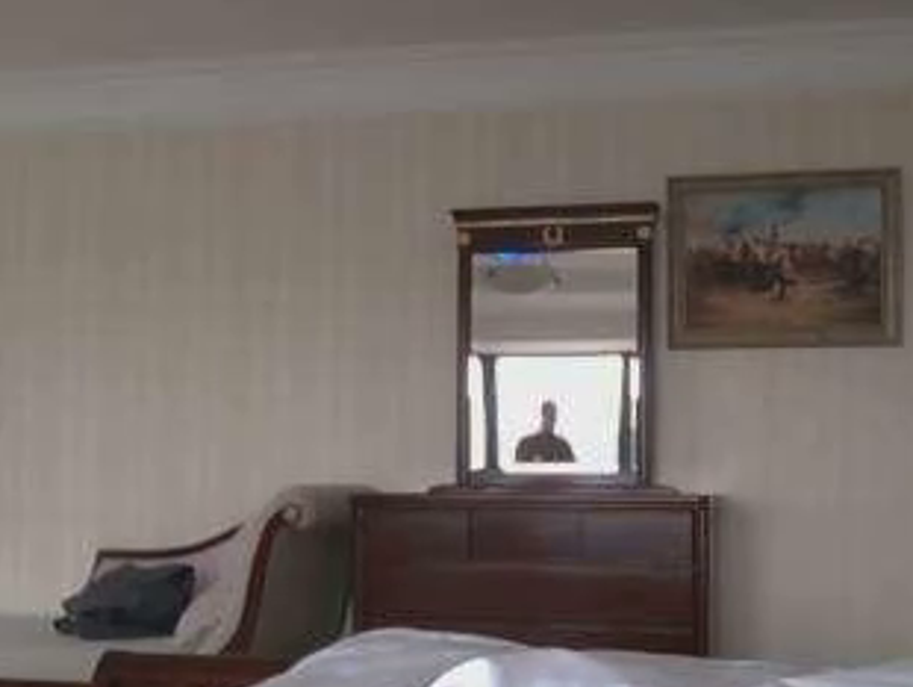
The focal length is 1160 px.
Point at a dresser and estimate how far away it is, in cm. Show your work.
Location: (593, 567)
Edge pixels: (355, 558), (708, 573)
Size in pixels = sqrt((708 - 355)**2 + (573 - 558)**2) = 353 px
True size ~ 114.3 cm
Depth = focal length * true size / size in pixels = 1160 * 114.3 / 353 = 375.6 cm
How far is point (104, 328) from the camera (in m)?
4.460
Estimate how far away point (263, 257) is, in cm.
435.6
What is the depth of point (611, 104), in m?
4.146
